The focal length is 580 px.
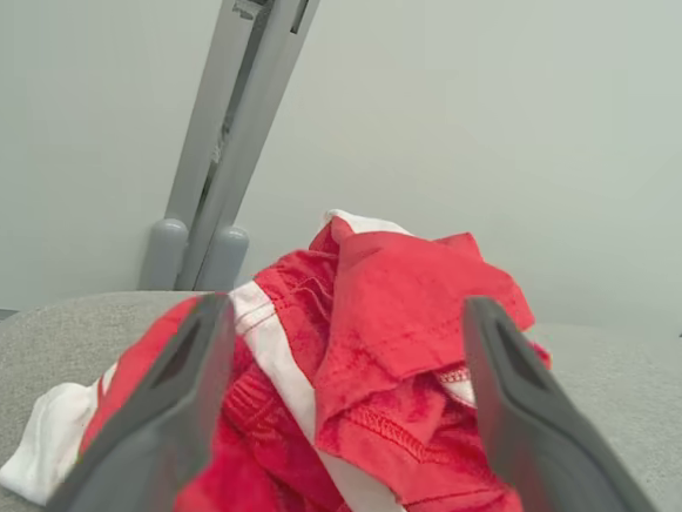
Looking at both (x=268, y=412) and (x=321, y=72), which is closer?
(x=268, y=412)

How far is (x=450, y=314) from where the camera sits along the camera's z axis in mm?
219

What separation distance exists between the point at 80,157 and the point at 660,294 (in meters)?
0.934

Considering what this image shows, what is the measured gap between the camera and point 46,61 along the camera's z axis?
0.497m

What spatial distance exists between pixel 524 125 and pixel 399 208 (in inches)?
6.92

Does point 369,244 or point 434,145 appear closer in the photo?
point 369,244

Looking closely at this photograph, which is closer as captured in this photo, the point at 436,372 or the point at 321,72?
the point at 436,372

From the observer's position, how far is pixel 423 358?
0.201 meters

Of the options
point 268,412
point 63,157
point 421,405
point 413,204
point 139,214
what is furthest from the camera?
point 413,204

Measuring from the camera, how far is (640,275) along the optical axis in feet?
3.106

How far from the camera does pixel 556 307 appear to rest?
0.937 meters

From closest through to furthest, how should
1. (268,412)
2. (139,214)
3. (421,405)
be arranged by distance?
(421,405) → (268,412) → (139,214)

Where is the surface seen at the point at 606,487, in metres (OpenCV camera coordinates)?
(0.030, 0.027, 0.066)

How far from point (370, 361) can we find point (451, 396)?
3.4cm

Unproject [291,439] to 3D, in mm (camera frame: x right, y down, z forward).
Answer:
(-19, 72, 222)

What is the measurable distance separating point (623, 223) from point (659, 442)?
497mm

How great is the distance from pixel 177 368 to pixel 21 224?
22.91 inches

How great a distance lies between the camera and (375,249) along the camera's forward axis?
0.767ft

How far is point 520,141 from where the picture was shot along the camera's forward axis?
70.1cm

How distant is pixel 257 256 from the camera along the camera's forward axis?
701 mm

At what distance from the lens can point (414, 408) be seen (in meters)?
0.201

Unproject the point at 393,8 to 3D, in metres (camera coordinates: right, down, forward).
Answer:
(0.051, -0.238, 0.557)
